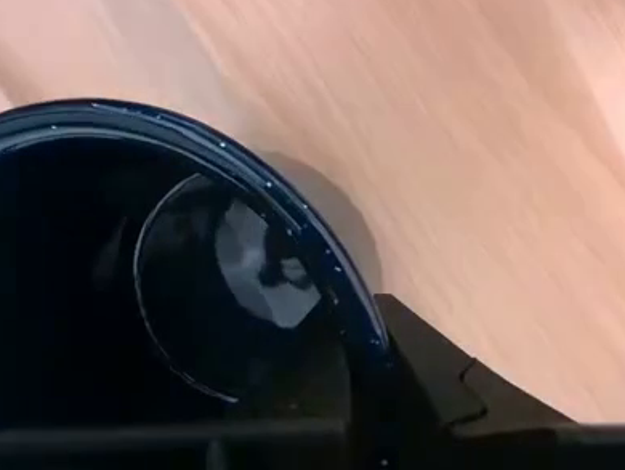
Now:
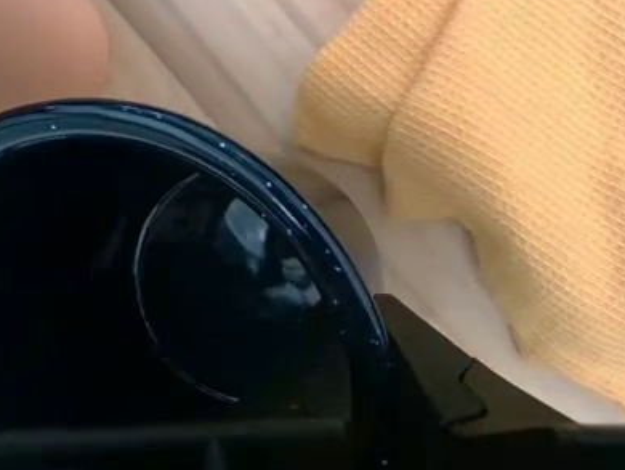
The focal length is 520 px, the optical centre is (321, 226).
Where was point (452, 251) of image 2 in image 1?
out of view
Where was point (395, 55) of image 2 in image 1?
out of view
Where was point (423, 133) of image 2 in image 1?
out of view
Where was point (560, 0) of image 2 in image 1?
out of view
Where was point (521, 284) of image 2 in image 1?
out of view
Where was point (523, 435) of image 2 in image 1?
on the gripper
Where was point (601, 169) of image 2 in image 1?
out of view
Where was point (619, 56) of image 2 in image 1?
out of view
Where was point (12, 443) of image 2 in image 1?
on the gripper
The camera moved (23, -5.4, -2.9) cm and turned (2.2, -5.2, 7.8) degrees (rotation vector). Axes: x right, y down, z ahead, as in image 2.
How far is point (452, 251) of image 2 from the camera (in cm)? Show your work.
In image 1: out of view, so can't triangulate
Depth by eye: about 23.9 cm
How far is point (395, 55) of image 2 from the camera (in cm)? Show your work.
In image 1: out of view, so can't triangulate
Depth by eye: about 19.4 cm
